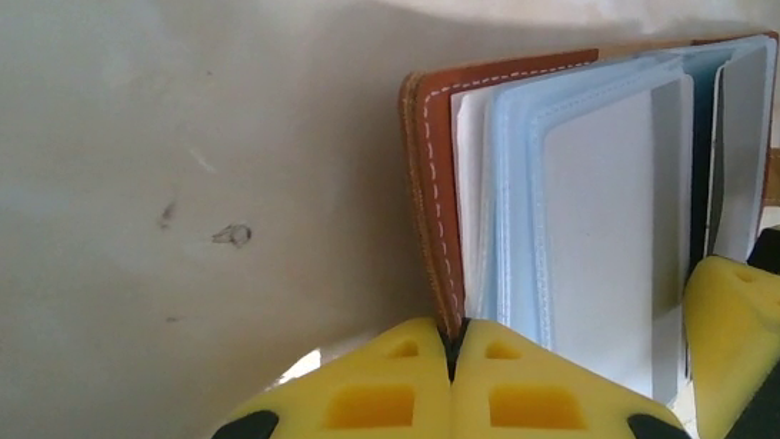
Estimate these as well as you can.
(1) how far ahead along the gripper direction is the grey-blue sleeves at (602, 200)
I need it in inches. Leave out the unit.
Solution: 1.2
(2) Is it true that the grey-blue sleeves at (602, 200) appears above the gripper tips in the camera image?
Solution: yes
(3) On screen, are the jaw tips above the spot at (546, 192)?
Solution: no
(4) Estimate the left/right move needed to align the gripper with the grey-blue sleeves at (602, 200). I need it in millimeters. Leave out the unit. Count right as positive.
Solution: +31
